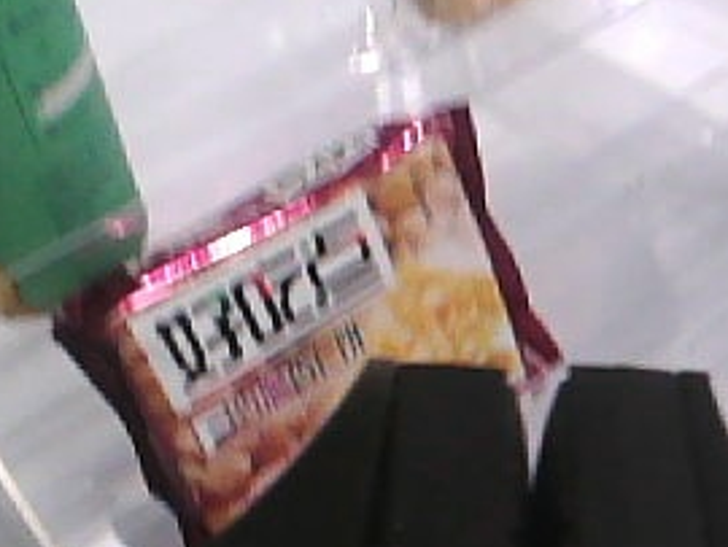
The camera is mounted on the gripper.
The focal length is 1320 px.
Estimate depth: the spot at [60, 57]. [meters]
roughly 0.369 meters

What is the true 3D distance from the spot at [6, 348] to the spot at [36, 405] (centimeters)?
roughly 3.7 centimeters

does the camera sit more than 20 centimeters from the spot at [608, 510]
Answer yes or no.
no

